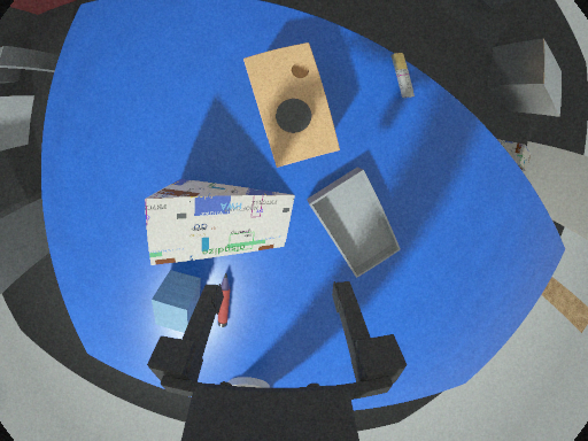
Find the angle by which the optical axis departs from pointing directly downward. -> ~22 degrees
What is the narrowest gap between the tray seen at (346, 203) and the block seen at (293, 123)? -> ~0.04 m
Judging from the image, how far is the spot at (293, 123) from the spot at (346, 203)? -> ~0.12 m
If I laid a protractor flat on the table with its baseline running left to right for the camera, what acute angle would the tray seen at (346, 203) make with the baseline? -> ~57 degrees
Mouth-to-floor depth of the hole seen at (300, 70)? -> ~0.01 m
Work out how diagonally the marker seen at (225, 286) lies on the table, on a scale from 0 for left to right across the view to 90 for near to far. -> ~77 degrees
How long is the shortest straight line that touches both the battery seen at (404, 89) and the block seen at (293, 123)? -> ~0.10 m
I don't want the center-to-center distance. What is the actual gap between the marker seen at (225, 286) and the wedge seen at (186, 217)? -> ~0.04 m
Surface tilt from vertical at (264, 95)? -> ~90 degrees
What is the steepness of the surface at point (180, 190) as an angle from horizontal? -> ~90 degrees
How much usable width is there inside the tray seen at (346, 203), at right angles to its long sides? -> ~0.06 m
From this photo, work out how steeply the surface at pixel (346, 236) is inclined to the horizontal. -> ~0 degrees
